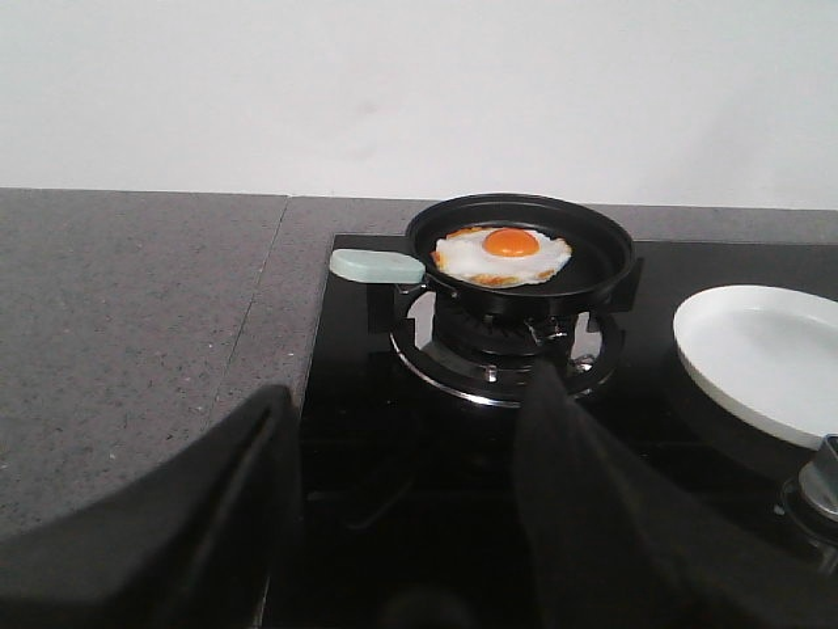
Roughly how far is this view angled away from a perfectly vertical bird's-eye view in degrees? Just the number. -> 56
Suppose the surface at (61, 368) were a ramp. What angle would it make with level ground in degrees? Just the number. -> 0
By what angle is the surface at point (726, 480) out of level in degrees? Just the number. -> 1
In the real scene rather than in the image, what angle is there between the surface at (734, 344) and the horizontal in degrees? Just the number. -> 3
